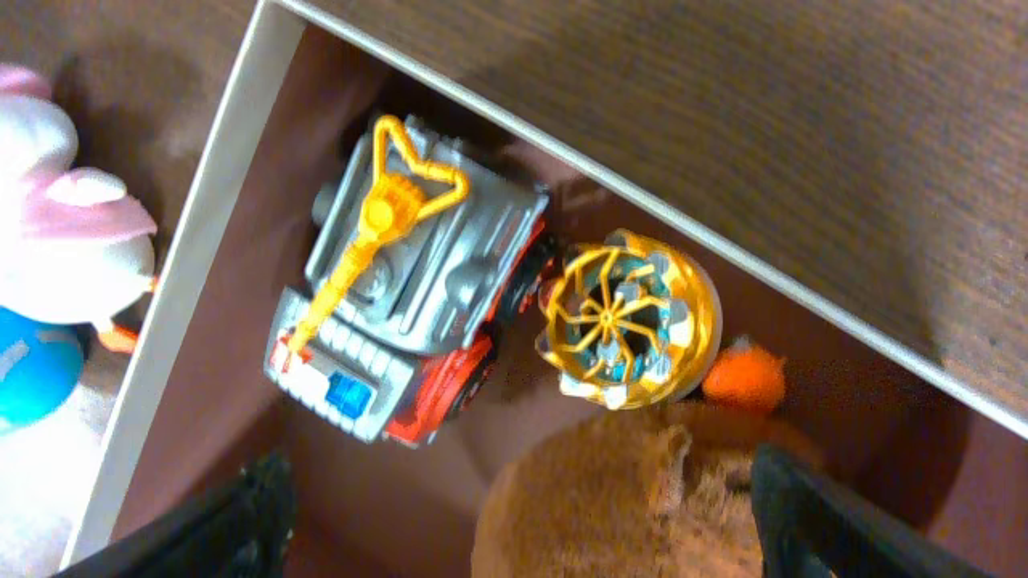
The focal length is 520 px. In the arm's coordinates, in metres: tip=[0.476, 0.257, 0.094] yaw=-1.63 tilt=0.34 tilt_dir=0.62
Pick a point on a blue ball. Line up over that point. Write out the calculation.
Blue ball: pixel (40, 347)
Where the gripper would land: (561, 359)
Gap right in the picture ≈ -0.219 m
Gap up in the picture ≈ -0.010 m, ignoring height (the point only appears above the landing spot because of the viewpoint)
Picture right, in the arm's axes = (cos(yaw), sin(yaw)) = (cos(-1.63), sin(-1.63)) = (-0.059, -0.998)
Picture up, in the arm's axes = (-sin(yaw), cos(yaw)) = (0.998, -0.059)
Move = gap right × picture right + gap up × picture up = -0.219 × (-0.059, -0.998) + (-0.010) × (0.998, -0.059) = (0.003, 0.219) m
Target = tip + move = (0.476, 0.257) + (0.003, 0.219) = (0.479, 0.476) m
Length of the move = √(0.003² + 0.219²) = 0.219 m
Lined up before moving (within 0.02 m)? 0.219 ≥ 0.02, so no
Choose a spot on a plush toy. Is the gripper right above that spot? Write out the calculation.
Plush toy: pixel (76, 227)
Where the gripper would land: (561, 359)
Gap right in the picture ≈ -0.183 m
Gap up in the picture ≈ 0.040 m
Picture right, in the arm's axes = (cos(yaw), sin(yaw)) = (cos(-1.63), sin(-1.63)) = (-0.059, -0.998)
Picture up, in the arm's axes = (-sin(yaw), cos(yaw)) = (0.998, -0.059)
Move = gap right × picture right + gap up × picture up = -0.183 × (-0.059, -0.998) + 0.040 × (0.998, -0.059) = (0.051, 0.180) m
Target = tip + move = (0.476, 0.257) + (0.051, 0.180) = (0.527, 0.437) m
Length of the move = √(0.051² + 0.180²) = 0.187 m
Lined up (within 0.02 m)? 0.187 ≥ 0.02, so no
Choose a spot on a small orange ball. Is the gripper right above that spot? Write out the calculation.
Small orange ball: pixel (744, 384)
Where the gripper would land: (561, 359)
Gap right in the picture ≈ 0.054 m
Gap up in the picture ≈ -0.002 m
Picture right, in the arm's axes = (cos(yaw), sin(yaw)) = (cos(-1.63), sin(-1.63)) = (-0.059, -0.998)
Picture up, in the arm's axes = (-sin(yaw), cos(yaw)) = (0.998, -0.059)
Move = gap right × picture right + gap up × picture up = 0.054 × (-0.059, -0.998) + (-0.002) × (0.998, -0.059) = (-0.005, -0.054) m
Target = tip + move = (0.476, 0.257) + (-0.005, -0.054) = (0.471, 0.203) m
Length of the move = √((-0.005)² + (-0.054)²) = 0.054 m
Lined up (within 0.02 m)? 0.054 ≥ 0.02, so no
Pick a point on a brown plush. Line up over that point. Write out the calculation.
Brown plush: pixel (619, 503)
Where the gripper would land: (561, 359)
Gap right in the picture ≈ 0.020 m
Gap up in the picture ≈ -0.028 m
Picture right, in the arm's axes = (cos(yaw), sin(yaw)) = (cos(-1.63), sin(-1.63)) = (-0.059, -0.998)
Picture up, in the arm's axes = (-sin(yaw), cos(yaw)) = (0.998, -0.059)
Move = gap right × picture right + gap up × picture up = 0.020 × (-0.059, -0.998) + (-0.028) × (0.998, -0.059) = (-0.029, -0.018) m
Target = tip + move = (0.476, 0.257) + (-0.029, -0.018) = (0.447, 0.239) m
Length of the move = √((-0.029)² + (-0.018)²) = 0.034 m
Lined up before moving (within 0.02 m)? 0.034 ≥ 0.02, so no
